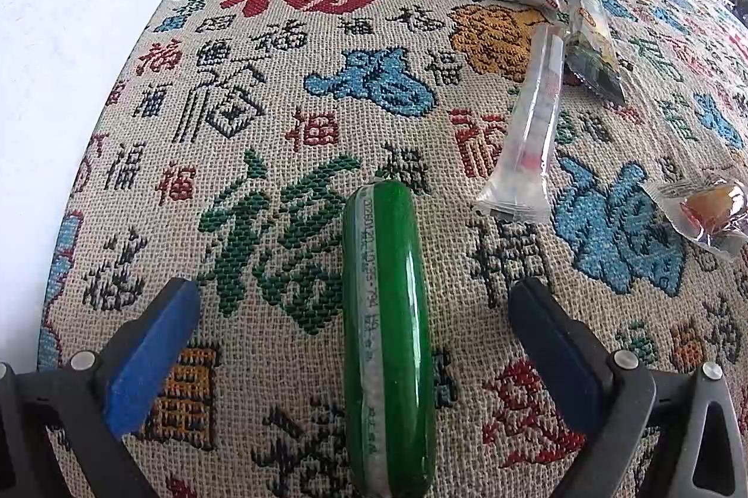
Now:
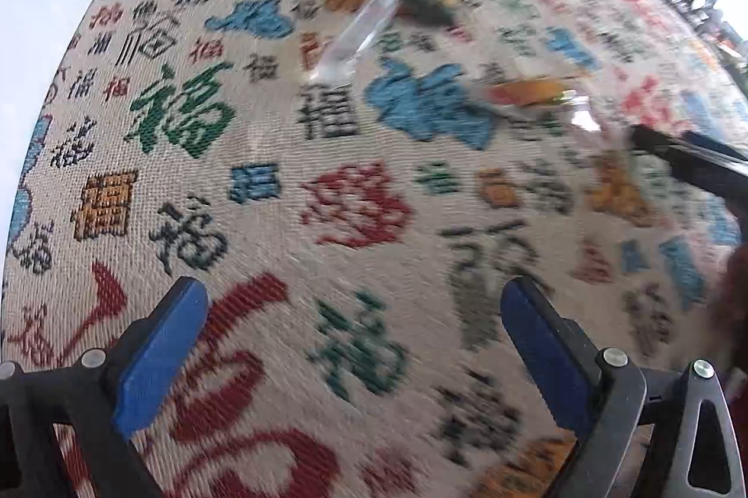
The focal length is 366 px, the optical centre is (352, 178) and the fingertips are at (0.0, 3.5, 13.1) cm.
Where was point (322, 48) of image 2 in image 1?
[483, 139]
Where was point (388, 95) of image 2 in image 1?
[577, 221]
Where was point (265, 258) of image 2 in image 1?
[435, 495]
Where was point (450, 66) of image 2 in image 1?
[630, 166]
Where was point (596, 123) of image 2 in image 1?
out of view
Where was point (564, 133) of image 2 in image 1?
[736, 254]
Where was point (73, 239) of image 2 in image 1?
[131, 436]
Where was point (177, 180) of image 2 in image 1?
[288, 372]
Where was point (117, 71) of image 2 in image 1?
[176, 154]
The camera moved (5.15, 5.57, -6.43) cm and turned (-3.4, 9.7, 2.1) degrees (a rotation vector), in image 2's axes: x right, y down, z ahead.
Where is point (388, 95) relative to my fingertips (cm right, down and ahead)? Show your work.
In image 1: (577, 221)
Lens distortion: too large to triangulate
Depth by eye ≈ 21.2 cm
Right of the camera = (x - centre x) · depth / focal length = (388 - 352) · 21.2 / 366 = 2.1 cm
Down from the camera = (y - centre y) · depth / focal length = (95 - 178) · 21.2 / 366 = -4.8 cm
From the fingertips = (right, down, depth) - fingertips = (2.1, -4.8, 21.2) - (0.0, 3.5, 13.1) = (2.1, -8.3, 8.1) cm
If I closed now, would that point be between the fingertips? no
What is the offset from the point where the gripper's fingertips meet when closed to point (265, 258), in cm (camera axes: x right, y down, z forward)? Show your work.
In image 1: (435, 495)
Lens distortion: too large to triangulate
Depth by eye ≈ 15.1 cm
Right of the camera = (x - centre x) · depth / focal length = (265 - 352) · 15.1 / 366 = -3.6 cm
Down from the camera = (y - centre y) · depth / focal length = (258 - 178) · 15.1 / 366 = 3.3 cm
From the fingertips = (right, down, depth) - fingertips = (-3.6, 3.3, 15.1) - (0.0, 3.5, 13.1) = (-3.6, -0.2, 2.0) cm
If I closed now, would that point be between the fingertips? no
